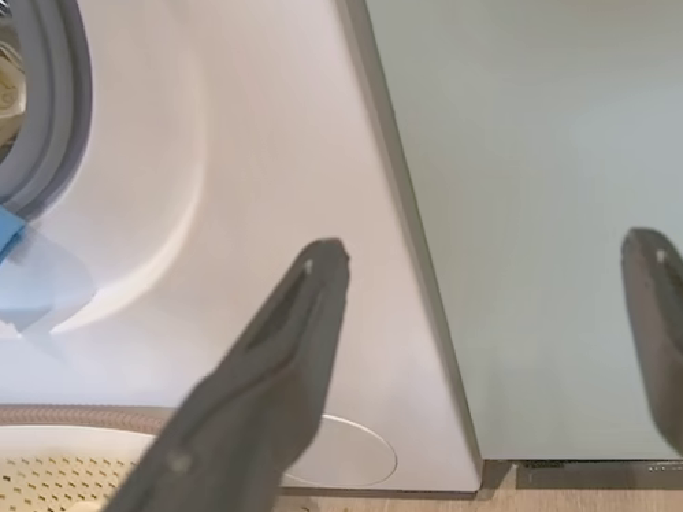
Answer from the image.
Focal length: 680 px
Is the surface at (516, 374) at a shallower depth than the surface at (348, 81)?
No.

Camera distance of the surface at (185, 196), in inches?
15.4

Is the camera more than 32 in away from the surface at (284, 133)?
No.

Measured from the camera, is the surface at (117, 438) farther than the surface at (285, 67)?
Yes.

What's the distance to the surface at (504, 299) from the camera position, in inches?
15.0

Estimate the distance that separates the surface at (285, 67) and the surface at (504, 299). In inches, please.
7.0

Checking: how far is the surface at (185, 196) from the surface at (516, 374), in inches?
8.9

